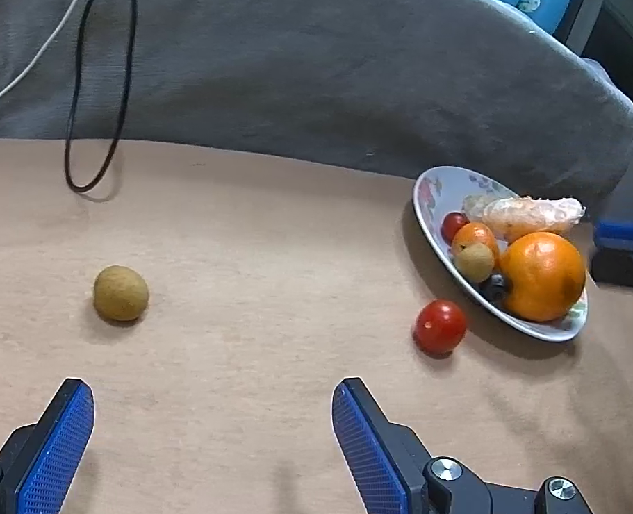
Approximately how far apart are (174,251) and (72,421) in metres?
0.147

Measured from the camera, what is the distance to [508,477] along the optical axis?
198 millimetres

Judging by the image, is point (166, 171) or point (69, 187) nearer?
point (69, 187)

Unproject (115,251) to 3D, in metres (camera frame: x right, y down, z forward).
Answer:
(-0.107, -0.004, 0.211)

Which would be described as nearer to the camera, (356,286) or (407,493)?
(407,493)

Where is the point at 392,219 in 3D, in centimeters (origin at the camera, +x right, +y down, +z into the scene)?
(6.0, -2.9, 33.1)

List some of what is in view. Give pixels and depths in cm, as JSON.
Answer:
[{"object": "grey blanket-covered ridge", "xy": [222, 21], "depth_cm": 24.7}, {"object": "flowered plate", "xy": [431, 201], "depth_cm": 33.1}, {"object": "red cherry tomato", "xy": [439, 326], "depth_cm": 23.5}]

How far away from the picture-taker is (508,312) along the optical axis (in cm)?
28.7

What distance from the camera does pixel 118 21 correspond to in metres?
0.226

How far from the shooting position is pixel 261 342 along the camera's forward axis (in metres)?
0.207

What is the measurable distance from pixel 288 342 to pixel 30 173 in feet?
0.646

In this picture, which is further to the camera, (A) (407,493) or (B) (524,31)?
(B) (524,31)

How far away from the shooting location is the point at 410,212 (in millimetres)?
349

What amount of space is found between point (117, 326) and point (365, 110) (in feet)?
0.813

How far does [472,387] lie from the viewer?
0.777 feet

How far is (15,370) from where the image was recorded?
14.4cm

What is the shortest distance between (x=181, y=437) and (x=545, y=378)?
245 millimetres

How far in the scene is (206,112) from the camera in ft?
0.965
